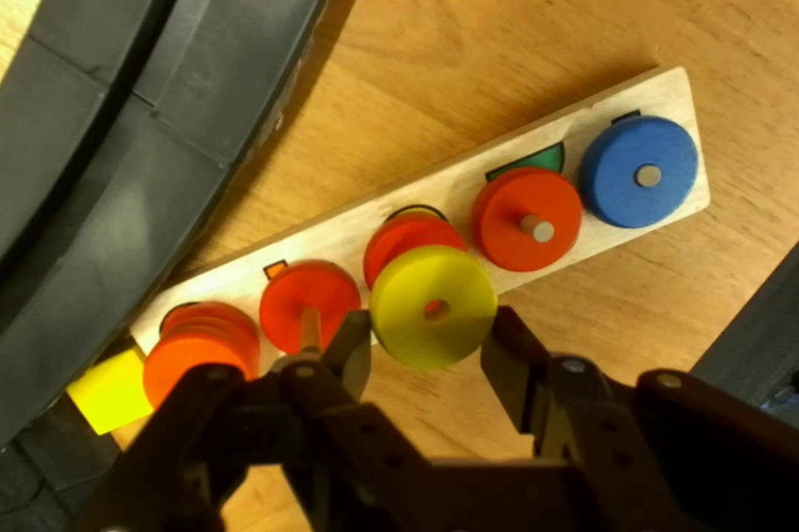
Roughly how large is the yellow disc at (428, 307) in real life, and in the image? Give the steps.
Physical size: about 3.5 cm
Edges: (374, 328), (490, 285)
Apparent size = sqrt((490 - 374)^2 + (328 - 285)^2) = 124 px
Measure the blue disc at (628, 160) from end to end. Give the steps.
Physical size: about 3.8 cm
Edges: (601, 133), (676, 208)
Apparent size = sqrt((676 - 601)^2 + (208 - 133)^2) = 106 px
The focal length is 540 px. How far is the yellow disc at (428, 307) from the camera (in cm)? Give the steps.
Distance = focal length * physical size / apparent size = 540 * 3.5 / 124 = 15.2 cm
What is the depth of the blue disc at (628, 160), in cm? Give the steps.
Distance = focal length * physical size / apparent size = 540 * 3.8 / 106 = 19.4 cm
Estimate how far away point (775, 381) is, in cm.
136.1
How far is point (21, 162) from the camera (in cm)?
15.1
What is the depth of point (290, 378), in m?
0.125
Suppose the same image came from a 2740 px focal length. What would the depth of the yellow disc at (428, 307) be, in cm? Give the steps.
Distance = focal length * physical size / apparent size = 2740 * 3.5 / 124 = 77.3 cm
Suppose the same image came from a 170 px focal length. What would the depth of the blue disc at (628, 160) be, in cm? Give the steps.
Distance = focal length * physical size / apparent size = 170 * 3.8 / 106 = 6.1 cm
